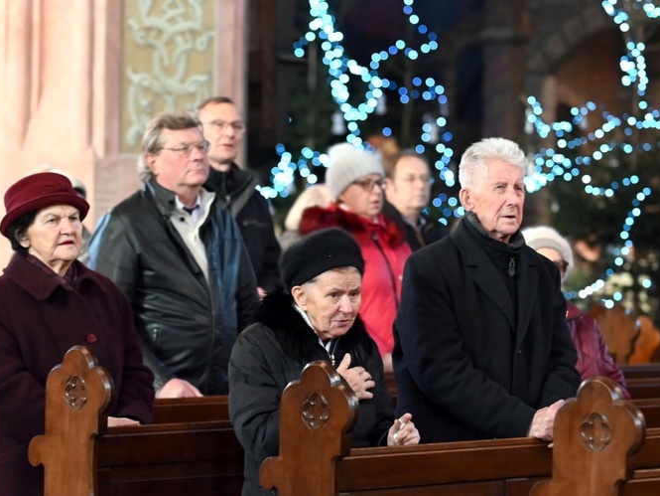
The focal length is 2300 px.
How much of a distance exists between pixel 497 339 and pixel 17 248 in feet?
4.48

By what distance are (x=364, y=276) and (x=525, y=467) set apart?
11.7 feet

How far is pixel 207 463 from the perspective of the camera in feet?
21.6

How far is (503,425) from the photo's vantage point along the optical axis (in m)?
6.10

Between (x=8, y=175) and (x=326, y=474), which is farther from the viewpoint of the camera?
(x=8, y=175)

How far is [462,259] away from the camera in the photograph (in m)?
6.37

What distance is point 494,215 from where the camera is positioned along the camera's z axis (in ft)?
20.8

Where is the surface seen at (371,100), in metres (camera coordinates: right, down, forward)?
(0.42, -1.49, 23.25)

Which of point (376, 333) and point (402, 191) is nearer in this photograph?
point (376, 333)

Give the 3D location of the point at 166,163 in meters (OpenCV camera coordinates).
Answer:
(-0.57, -0.29, 7.97)

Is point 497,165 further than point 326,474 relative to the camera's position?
Yes

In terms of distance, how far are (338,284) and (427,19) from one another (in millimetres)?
20255

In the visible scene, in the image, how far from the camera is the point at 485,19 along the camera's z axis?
2608 centimetres

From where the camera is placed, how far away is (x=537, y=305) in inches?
252

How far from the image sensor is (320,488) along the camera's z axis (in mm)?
5288

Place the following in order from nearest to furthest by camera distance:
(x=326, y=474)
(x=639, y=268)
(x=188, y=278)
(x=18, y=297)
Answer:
1. (x=326, y=474)
2. (x=18, y=297)
3. (x=188, y=278)
4. (x=639, y=268)

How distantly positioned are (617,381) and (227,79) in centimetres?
456

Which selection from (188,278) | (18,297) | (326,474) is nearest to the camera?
(326,474)

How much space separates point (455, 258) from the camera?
6358 mm

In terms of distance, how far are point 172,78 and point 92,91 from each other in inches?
21.3

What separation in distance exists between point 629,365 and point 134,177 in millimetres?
2764

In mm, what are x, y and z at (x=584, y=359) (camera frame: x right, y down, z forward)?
(891, 390, 8055)

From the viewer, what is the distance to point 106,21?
37.8 feet
